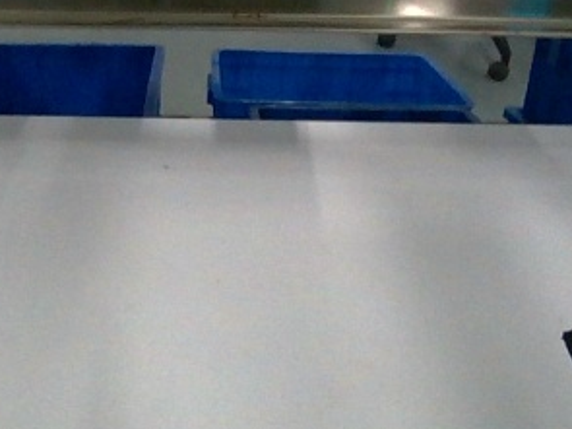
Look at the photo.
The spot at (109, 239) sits seventeen inches from the camera.
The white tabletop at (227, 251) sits seventeen inches from the camera.
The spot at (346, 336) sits fifteen inches from the camera.
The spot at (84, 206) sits eighteen inches from the camera.
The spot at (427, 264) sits seventeen inches from the camera.
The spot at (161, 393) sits fourteen inches from the camera.
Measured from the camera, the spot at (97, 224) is seventeen inches away.
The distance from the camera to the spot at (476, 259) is seventeen inches.
